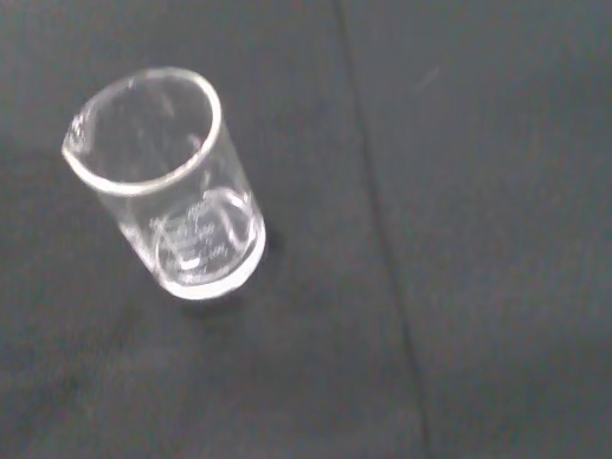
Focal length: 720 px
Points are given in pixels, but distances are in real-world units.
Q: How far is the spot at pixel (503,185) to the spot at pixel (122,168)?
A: ~7.6 inches
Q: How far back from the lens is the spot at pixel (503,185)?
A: ~14.9 inches
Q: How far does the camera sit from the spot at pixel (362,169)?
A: ~15.7 inches
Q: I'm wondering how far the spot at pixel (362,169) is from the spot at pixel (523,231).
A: ~3.6 inches
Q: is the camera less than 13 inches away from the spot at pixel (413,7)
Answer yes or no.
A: no
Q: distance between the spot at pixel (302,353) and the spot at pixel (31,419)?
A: ~5.3 inches
